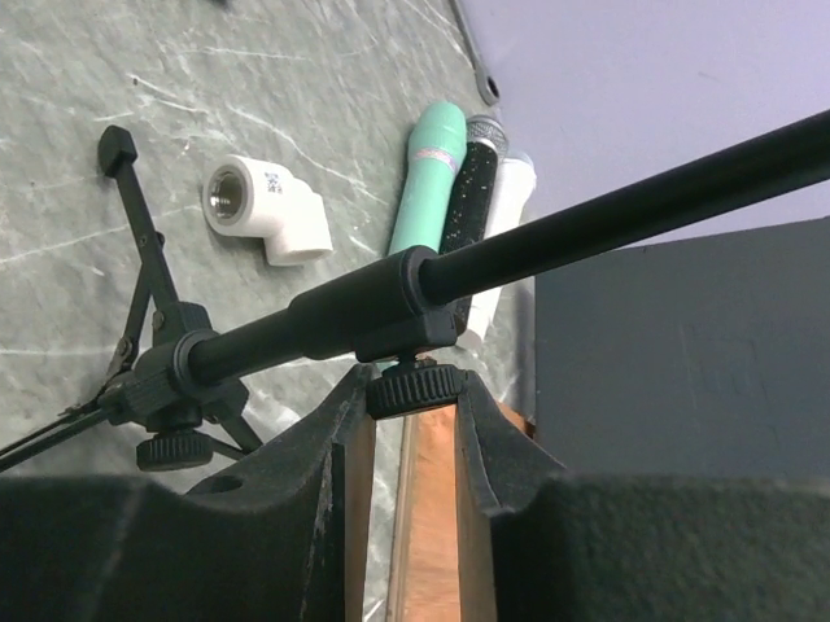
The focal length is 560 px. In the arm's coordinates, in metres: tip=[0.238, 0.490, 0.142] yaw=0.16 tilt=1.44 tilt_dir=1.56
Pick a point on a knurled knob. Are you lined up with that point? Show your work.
Knurled knob: pixel (415, 386)
Where the gripper would land, going straight down: (154, 452)
Offset right in the picture ~ -0.016 m, ignoring height (the point only appears right of the landing spot because of the viewpoint)
Offset up in the picture ~ -0.010 m, ignoring height (the point only appears above the landing spot because of the viewpoint)
Picture right, in the arm's axes = (cos(yaw), sin(yaw)) = (cos(0.16), sin(0.16)) = (0.987, 0.159)
Picture up, in the arm's axes = (-sin(yaw), cos(yaw)) = (-0.159, 0.987)
Move = offset right * picture right + offset up * picture up = -0.016 * (0.987, 0.159) + (-0.010) * (-0.159, 0.987) = (-0.014, -0.012) m
Target = tip + move = (0.238, 0.490) + (-0.014, -0.012) = (0.224, 0.478) m
Length of the move = sqrt((-0.014)**2 + (-0.012)**2) = 0.018 m
Lined up (within 0.02 m)? 0.018 < 0.02, so yes
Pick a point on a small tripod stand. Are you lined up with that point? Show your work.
Small tripod stand: pixel (156, 376)
Where the gripper would land, going straight down: (154, 452)
Offset right in the picture ~ -0.034 m
Offset up in the picture ~ 0.007 m
Picture right, in the arm's axes = (cos(yaw), sin(yaw)) = (cos(0.16), sin(0.16)) = (0.987, 0.159)
Picture up, in the arm's axes = (-sin(yaw), cos(yaw)) = (-0.159, 0.987)
Move = offset right * picture right + offset up * picture up = -0.034 * (0.987, 0.159) + 0.007 * (-0.159, 0.987) = (-0.035, 0.002) m
Target = tip + move = (0.238, 0.490) + (-0.035, 0.002) = (0.203, 0.492) m
Length of the move = sqrt((-0.035)**2 + 0.002**2) = 0.035 m
Lined up (within 0.02 m)? 0.035 >= 0.02, so no
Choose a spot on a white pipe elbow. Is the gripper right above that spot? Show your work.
White pipe elbow: pixel (267, 209)
Where the gripper would land, going straight down: (154, 452)
Offset right in the picture ~ 0.010 m
Offset up in the picture ~ 0.110 m
Picture right, in the arm's axes = (cos(yaw), sin(yaw)) = (cos(0.16), sin(0.16)) = (0.987, 0.159)
Picture up, in the arm's axes = (-sin(yaw), cos(yaw)) = (-0.159, 0.987)
Move = offset right * picture right + offset up * picture up = 0.010 * (0.987, 0.159) + 0.110 * (-0.159, 0.987) = (-0.008, 0.110) m
Target = tip + move = (0.238, 0.490) + (-0.008, 0.110) = (0.230, 0.600) m
Length of the move = sqrt((-0.008)**2 + 0.110**2) = 0.110 m
Lined up (within 0.02 m)? 0.110 >= 0.02, so no
